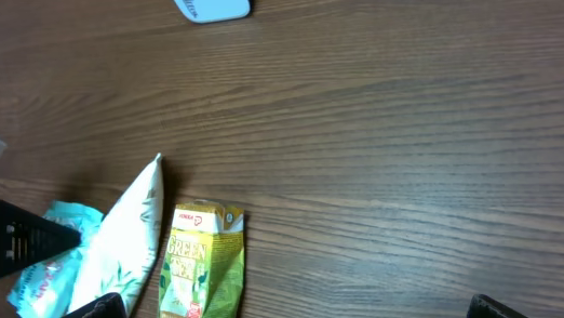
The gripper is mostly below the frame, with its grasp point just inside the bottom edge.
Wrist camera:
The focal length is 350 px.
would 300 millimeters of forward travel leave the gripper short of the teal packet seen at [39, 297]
no
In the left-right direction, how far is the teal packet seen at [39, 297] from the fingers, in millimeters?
left by 264 millimeters
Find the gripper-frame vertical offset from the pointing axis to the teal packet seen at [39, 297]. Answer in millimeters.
down by 184 millimeters
